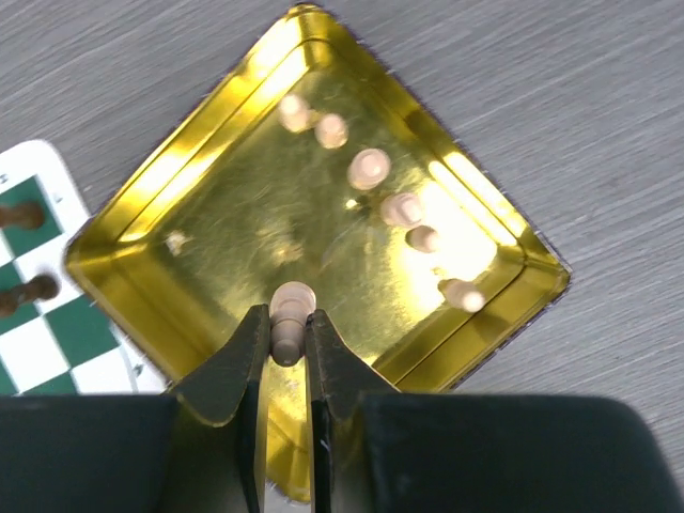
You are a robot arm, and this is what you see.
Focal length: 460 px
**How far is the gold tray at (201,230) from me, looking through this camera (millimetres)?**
253 millimetres

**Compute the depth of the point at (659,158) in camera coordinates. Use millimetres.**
254 millimetres

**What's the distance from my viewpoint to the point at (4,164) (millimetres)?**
249 millimetres

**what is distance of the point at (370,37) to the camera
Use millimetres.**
246 millimetres

